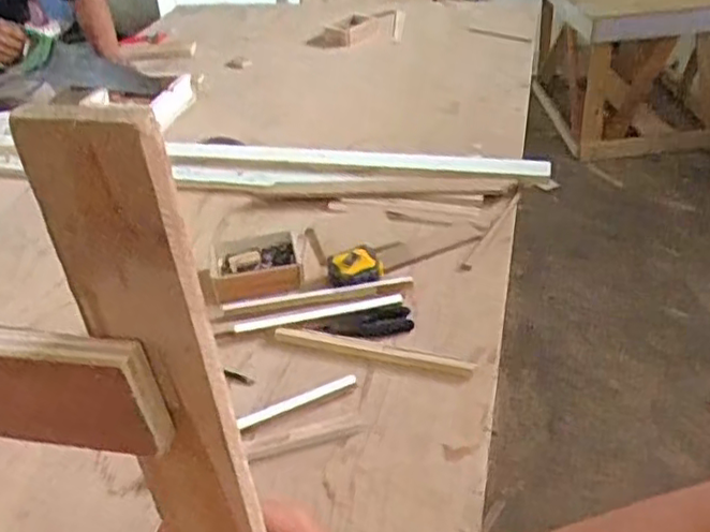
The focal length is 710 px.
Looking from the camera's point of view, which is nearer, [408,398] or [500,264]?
[408,398]

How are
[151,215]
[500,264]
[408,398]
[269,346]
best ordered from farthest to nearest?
[500,264] > [269,346] > [408,398] > [151,215]

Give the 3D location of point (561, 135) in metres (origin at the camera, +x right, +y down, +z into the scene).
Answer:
(0.765, -0.483, 2.639)

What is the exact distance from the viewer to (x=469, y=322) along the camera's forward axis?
102.0 centimetres

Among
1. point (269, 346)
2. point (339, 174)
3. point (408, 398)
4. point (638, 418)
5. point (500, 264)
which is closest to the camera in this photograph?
point (408, 398)

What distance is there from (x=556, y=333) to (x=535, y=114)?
949 mm

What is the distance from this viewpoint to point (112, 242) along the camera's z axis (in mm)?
249

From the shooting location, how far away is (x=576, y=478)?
174.7 centimetres

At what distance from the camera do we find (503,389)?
1.813 meters

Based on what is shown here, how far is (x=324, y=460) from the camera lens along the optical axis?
846 mm

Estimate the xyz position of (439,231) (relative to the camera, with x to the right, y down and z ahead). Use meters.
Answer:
(0.145, -0.060, 1.224)

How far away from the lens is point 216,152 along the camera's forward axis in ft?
4.734

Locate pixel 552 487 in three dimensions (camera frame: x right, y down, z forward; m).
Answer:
(0.482, 0.540, 1.736)

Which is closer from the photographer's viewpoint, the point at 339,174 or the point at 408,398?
the point at 408,398

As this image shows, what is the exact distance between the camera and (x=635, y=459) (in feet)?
5.699

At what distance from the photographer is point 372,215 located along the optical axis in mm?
1240

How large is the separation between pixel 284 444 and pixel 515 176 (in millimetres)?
671

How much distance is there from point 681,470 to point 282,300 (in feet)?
3.920

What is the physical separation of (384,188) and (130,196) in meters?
1.091

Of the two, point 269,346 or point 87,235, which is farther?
point 269,346

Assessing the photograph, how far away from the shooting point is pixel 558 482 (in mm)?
1738

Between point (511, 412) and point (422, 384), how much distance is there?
3.053 feet

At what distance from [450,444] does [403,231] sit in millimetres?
459
